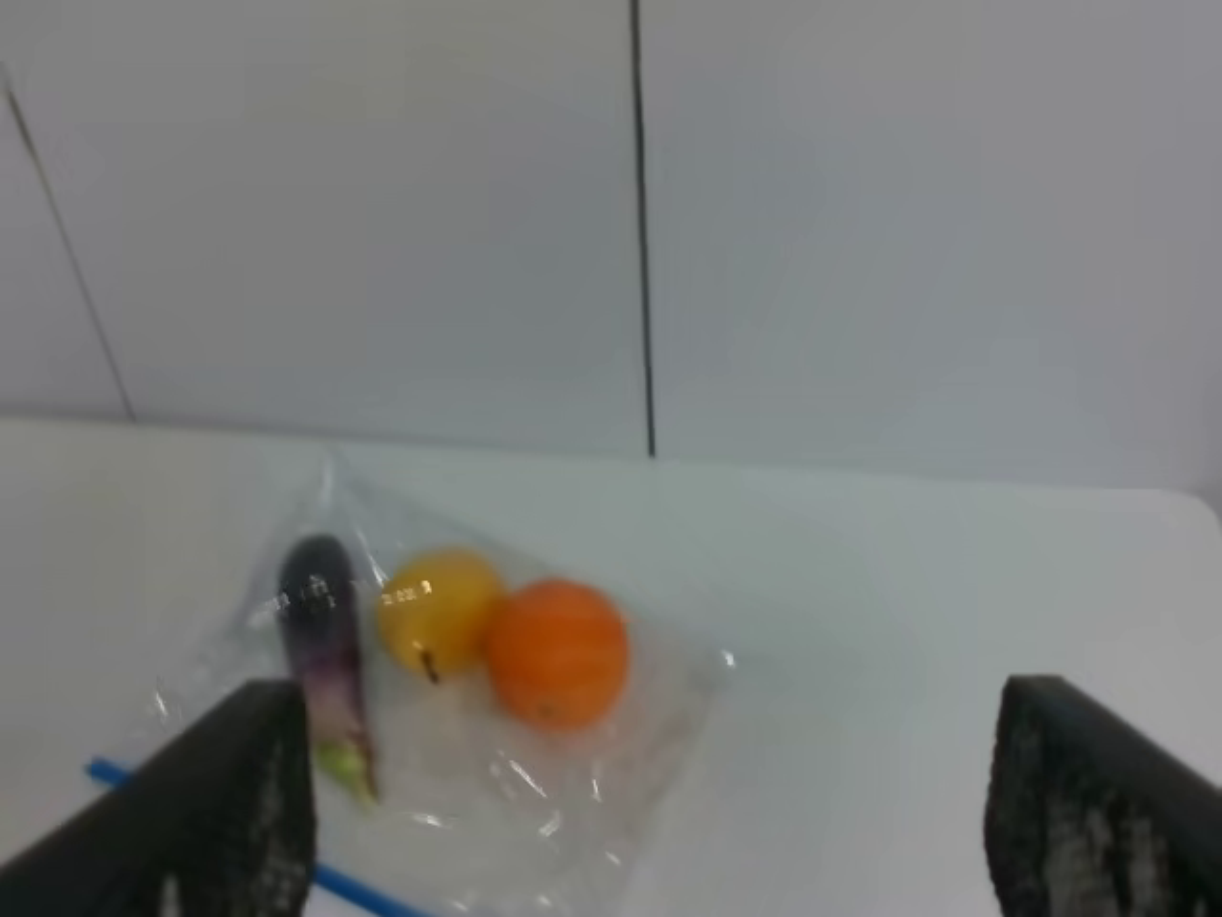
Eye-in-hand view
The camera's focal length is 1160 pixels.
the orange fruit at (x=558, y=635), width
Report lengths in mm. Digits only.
75

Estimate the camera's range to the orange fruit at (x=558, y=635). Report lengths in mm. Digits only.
592

